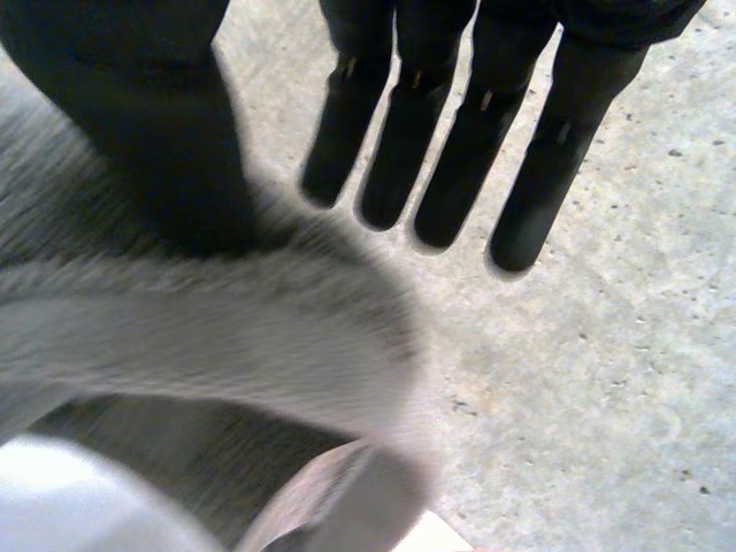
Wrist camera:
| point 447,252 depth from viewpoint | 49 cm |
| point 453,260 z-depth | 48 cm |
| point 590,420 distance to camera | 47 cm |
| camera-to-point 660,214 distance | 46 cm |
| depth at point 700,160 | 45 cm |
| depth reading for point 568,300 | 47 cm |
